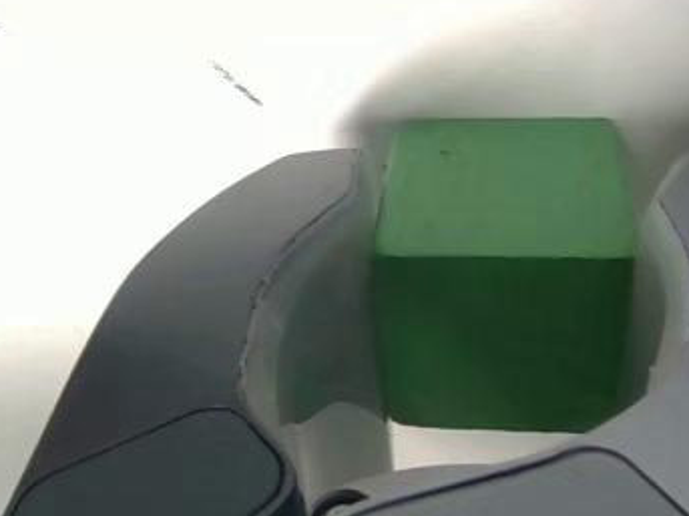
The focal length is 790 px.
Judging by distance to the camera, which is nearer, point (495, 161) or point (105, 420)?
point (105, 420)

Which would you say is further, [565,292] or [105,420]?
[565,292]

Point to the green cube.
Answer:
[501, 270]

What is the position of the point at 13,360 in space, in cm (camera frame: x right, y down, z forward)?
(-9.1, 2.8, 21.9)

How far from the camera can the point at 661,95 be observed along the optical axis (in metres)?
0.13

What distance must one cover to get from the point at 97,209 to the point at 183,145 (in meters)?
0.03

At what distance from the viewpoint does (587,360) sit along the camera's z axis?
0.376ft

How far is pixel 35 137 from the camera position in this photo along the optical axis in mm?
167

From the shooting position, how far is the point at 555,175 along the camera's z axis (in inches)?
4.84

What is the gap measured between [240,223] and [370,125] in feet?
0.18

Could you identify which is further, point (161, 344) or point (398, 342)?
point (398, 342)

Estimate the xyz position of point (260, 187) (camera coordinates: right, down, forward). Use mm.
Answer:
(-12, -10, 111)

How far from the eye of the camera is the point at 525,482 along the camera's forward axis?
62 millimetres

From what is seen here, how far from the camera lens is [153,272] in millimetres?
97

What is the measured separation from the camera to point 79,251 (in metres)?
0.19

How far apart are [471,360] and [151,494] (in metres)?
0.06

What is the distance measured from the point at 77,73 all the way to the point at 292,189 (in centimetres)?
6.9

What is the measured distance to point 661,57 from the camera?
0.13 meters
